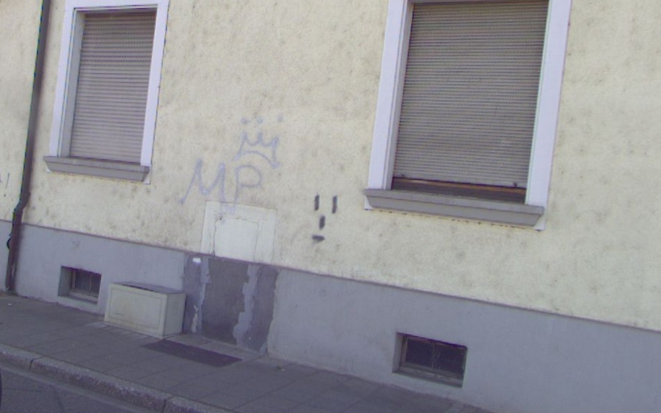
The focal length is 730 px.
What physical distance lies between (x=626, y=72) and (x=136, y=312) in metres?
4.86

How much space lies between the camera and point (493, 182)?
683 cm

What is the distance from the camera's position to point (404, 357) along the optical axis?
6949mm

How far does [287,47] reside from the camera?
24.2 ft

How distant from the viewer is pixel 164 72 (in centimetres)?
790

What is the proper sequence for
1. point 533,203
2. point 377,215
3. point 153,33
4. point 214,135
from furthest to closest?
point 153,33
point 214,135
point 377,215
point 533,203

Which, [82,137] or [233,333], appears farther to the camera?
[82,137]

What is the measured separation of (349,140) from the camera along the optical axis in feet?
23.4

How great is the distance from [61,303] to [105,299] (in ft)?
2.20

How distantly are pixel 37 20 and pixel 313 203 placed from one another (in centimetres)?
434

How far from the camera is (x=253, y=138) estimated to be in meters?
7.50

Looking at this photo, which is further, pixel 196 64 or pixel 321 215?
pixel 196 64

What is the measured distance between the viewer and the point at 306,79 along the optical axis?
7.29 metres

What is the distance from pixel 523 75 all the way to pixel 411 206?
1.45 metres

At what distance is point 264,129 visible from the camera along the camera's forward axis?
745 centimetres

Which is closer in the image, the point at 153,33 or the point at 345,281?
the point at 345,281

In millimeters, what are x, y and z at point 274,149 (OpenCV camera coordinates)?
(-568, -555, 7376)

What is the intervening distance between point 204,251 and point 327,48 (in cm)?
236

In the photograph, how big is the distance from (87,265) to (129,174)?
3.79 ft

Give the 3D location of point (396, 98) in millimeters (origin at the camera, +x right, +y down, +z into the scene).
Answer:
(584, -959, 7000)

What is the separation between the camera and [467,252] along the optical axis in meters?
6.70

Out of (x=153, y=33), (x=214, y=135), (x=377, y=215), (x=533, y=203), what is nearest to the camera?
(x=533, y=203)

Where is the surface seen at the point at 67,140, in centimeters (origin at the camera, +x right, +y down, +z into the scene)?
(-317, -78, 848)
